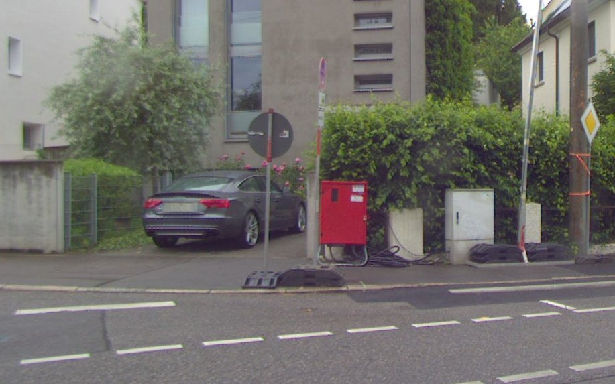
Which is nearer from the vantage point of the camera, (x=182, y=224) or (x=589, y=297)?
(x=589, y=297)

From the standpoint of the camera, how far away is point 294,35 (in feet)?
62.2

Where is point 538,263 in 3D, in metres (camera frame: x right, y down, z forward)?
(3.75, 1.14, 10.35)

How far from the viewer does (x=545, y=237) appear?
11236mm

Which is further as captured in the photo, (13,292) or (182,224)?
(182,224)

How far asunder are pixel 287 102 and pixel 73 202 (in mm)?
7217

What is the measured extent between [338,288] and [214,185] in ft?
14.4

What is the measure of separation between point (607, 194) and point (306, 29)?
973 centimetres

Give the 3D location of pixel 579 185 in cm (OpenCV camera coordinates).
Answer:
(498, -12, 1147)

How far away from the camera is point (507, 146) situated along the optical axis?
37.8 ft

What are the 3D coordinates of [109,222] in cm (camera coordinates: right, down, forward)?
(-374, 56, 1391)

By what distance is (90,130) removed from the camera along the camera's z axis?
51.4ft

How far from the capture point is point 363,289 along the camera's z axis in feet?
28.0

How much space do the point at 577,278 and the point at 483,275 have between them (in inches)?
53.9

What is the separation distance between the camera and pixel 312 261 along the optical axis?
424 inches

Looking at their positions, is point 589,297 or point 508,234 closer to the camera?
point 589,297

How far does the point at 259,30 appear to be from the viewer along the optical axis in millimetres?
19319

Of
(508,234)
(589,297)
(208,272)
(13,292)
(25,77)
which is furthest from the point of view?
(25,77)

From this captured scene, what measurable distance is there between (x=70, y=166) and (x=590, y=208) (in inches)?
390

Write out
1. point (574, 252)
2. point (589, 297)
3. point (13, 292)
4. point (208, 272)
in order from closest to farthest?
point (589, 297) < point (13, 292) < point (208, 272) < point (574, 252)

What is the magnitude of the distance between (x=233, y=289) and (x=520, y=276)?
3846mm

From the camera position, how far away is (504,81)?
38.2m

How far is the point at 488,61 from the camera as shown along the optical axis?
38.5 metres
